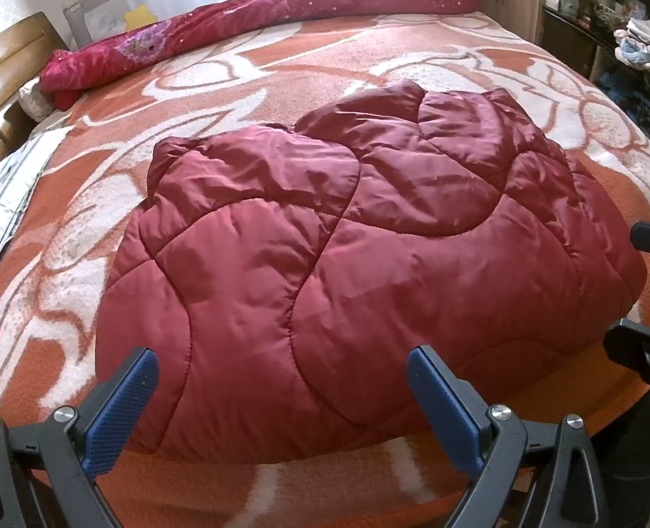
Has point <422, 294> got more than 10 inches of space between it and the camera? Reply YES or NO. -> NO
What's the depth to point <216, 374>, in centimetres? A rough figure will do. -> The camera is 15 centimetres from point <216, 374>.
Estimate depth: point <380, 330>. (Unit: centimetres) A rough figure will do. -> 15 centimetres from the camera.
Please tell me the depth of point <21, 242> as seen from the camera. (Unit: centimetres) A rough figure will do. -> It's 37 centimetres away.
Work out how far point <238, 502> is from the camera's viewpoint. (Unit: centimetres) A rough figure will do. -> Depth: 19 centimetres.
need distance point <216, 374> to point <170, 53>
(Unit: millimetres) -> Approximately 1090 millimetres.
